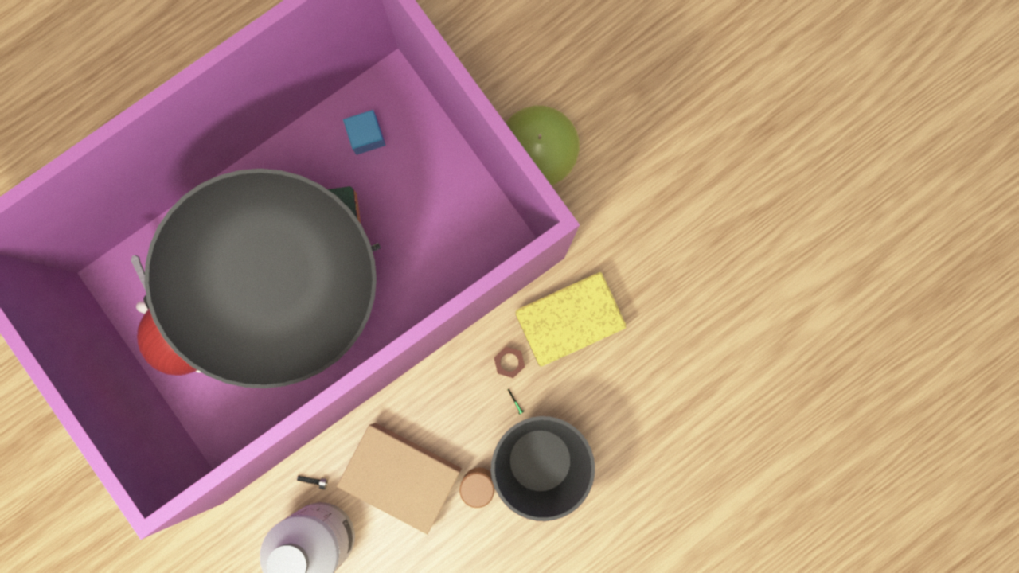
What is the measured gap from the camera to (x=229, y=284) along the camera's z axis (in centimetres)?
85.9

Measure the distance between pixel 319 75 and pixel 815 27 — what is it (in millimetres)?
461

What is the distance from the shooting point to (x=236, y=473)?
0.783 metres

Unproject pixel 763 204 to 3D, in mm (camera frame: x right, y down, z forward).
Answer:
(234, -76, 998)

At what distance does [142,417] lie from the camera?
895mm

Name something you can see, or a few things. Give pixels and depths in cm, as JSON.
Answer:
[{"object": "bottle", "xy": [309, 541], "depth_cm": 85.1}, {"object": "cylinder", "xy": [477, 488], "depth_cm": 92.1}]

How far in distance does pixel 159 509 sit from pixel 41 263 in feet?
0.912

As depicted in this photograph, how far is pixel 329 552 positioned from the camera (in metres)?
0.862

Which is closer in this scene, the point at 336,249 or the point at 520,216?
the point at 336,249

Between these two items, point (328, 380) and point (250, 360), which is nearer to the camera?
point (250, 360)

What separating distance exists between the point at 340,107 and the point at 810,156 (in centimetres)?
43.8

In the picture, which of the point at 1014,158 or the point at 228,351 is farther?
the point at 1014,158

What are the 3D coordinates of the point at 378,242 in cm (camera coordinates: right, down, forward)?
(-12.0, -4.1, 99.3)

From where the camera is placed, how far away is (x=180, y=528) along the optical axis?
3.195 feet

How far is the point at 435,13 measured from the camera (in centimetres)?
101.4

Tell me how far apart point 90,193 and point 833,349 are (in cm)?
65.3

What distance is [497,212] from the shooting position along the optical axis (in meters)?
0.995

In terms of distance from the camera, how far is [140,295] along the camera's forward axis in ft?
3.243
